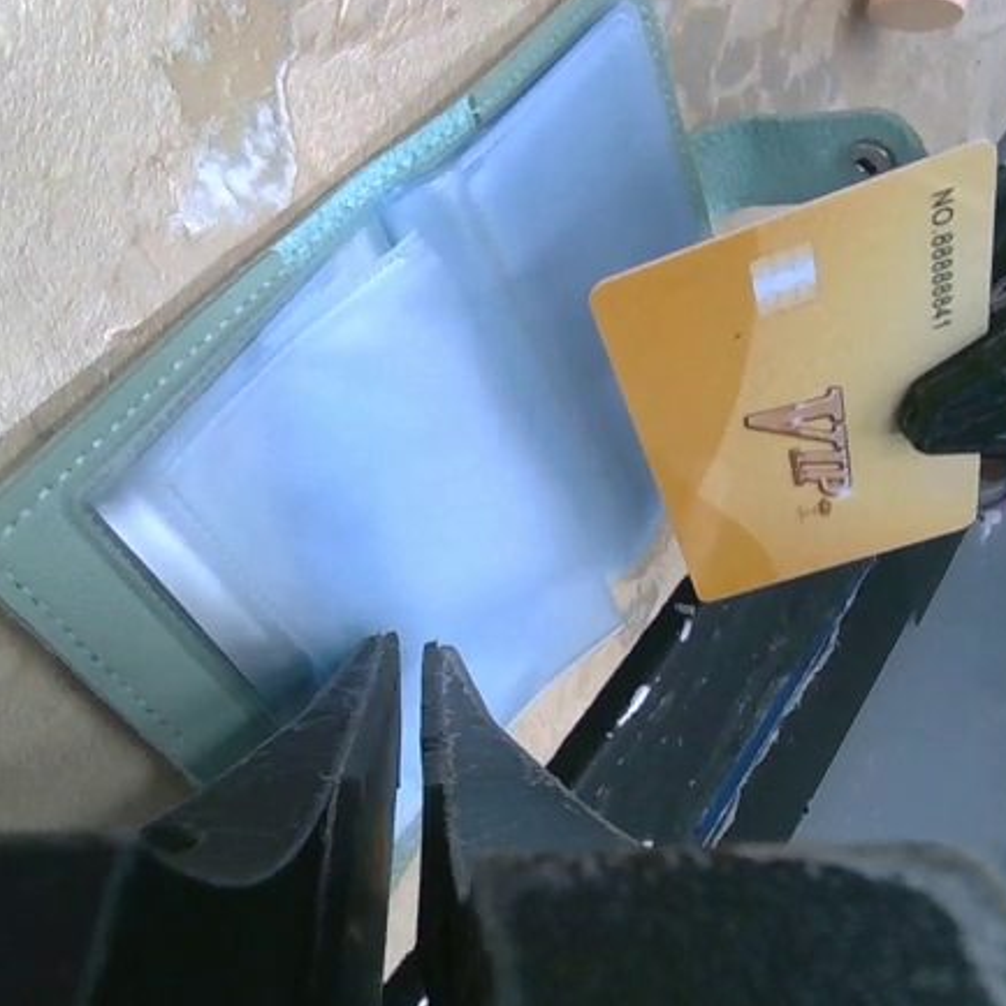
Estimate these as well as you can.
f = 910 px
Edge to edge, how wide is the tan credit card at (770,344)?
5.4 cm
